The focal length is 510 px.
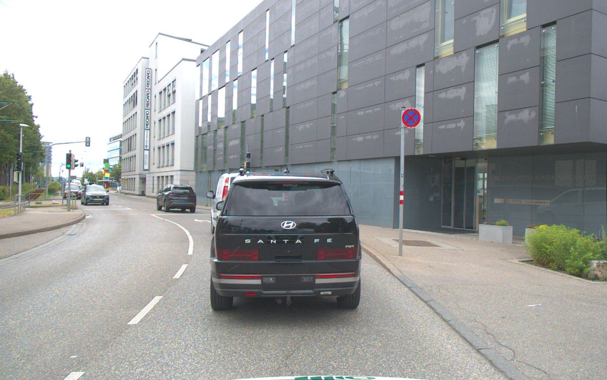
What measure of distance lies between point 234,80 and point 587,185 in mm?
27907

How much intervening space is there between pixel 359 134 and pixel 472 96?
681cm

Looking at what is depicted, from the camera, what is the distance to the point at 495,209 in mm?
19472

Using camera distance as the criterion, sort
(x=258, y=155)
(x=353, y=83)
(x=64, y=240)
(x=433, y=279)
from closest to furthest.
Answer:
(x=433, y=279)
(x=64, y=240)
(x=353, y=83)
(x=258, y=155)

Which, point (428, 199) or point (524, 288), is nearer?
point (524, 288)

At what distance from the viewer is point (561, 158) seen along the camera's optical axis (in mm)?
17237

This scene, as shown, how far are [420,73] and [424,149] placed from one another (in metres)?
2.86

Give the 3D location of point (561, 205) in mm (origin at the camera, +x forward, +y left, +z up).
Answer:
(17251, -8552, -615)

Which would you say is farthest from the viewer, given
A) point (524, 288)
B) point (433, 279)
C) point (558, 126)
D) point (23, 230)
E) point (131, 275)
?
point (23, 230)

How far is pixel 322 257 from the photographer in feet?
18.7

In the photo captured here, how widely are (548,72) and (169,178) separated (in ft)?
167

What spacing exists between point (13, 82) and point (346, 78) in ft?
155

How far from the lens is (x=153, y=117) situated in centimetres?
7009

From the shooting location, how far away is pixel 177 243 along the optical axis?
14.3m

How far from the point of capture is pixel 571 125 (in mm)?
13462

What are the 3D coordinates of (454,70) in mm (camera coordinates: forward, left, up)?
(17437, -4978, 3775)

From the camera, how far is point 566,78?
13.6 metres

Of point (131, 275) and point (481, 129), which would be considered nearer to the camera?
point (131, 275)

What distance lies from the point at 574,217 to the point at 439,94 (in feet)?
19.5

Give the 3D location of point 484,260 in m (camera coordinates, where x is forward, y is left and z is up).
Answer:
(10.82, -3.73, -1.48)

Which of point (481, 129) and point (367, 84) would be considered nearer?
point (481, 129)

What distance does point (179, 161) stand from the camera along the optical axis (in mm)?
55506

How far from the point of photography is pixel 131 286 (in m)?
8.04
